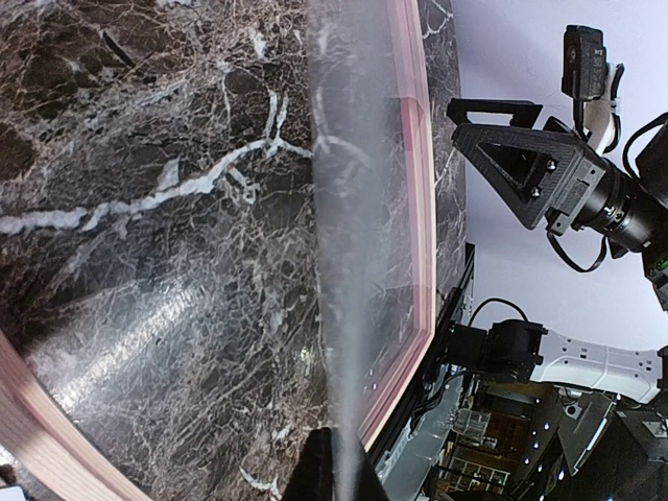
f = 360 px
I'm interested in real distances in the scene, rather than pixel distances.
* **the spot at pixel (598,138) to the spot at pixel (71,272) dist:** 30.2 cm
* **far object the spot at pixel (71,272) vs the spot at pixel (598,138):** the spot at pixel (598,138)
* **nearest pick (the spot at pixel (507,45), the spot at pixel (254,190)):** the spot at pixel (254,190)
* **depth at the spot at pixel (126,142):** 10.3 cm
* **greater camera distance (the spot at pixel (443,233), the spot at pixel (354,222)):** the spot at pixel (443,233)
* **estimated 3D distance, the spot at pixel (443,233) to the spot at pixel (126,142):** 39.6 cm
* **direct distance the spot at pixel (354,222)–the spot at pixel (507,45):** 43.0 cm
